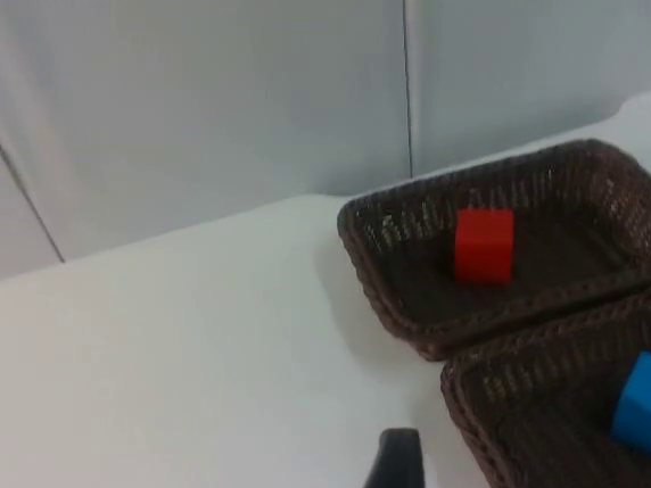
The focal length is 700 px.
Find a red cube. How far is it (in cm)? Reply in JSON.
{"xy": [484, 234], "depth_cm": 61.2}
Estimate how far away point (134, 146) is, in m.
0.679
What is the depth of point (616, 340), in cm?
55.9
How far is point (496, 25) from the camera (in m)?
0.742
